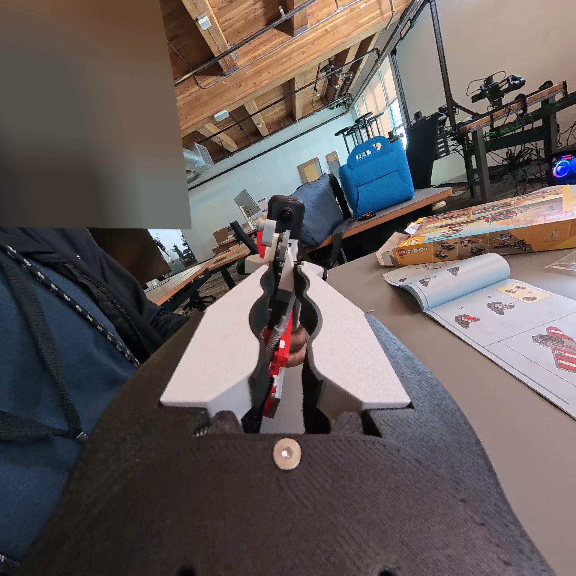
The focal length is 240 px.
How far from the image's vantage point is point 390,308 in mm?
410

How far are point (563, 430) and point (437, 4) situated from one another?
5.228 metres

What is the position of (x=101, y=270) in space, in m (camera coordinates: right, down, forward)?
(-0.246, -0.023, 0.319)

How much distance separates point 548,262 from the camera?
0.351m

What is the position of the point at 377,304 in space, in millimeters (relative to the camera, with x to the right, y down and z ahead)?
(161, 30, 435)

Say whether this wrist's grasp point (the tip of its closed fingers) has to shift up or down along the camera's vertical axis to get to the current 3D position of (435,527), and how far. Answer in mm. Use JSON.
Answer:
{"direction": "down", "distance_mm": 56}

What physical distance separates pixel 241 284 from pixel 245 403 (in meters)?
0.055

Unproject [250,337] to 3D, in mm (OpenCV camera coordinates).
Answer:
(-13, 17, 84)

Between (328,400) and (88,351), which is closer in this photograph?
(328,400)

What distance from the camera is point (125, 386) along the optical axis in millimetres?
68

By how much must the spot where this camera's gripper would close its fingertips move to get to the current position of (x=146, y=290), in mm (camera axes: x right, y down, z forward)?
(-1375, 37, 2194)

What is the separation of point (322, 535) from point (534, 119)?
3.118m

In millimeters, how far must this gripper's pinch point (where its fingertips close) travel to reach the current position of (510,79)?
3026

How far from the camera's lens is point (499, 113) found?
204.6 centimetres

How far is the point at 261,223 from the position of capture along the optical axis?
15.1 cm

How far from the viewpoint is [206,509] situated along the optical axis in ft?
0.140

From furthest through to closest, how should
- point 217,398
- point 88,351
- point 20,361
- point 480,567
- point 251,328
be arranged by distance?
point 88,351 → point 20,361 → point 251,328 → point 217,398 → point 480,567

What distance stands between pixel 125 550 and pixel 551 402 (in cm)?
29.3

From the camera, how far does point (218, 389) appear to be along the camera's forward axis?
0.219 ft

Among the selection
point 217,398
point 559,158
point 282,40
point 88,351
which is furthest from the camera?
point 282,40

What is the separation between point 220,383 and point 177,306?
6.062 ft

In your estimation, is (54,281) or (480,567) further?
(54,281)

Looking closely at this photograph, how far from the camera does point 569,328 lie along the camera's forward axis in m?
0.247

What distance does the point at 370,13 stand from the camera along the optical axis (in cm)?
367.5

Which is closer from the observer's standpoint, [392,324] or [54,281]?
[54,281]

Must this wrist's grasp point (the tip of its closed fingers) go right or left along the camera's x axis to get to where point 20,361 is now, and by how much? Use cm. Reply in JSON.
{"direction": "left", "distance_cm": 17.7}

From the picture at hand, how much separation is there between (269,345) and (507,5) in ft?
14.053
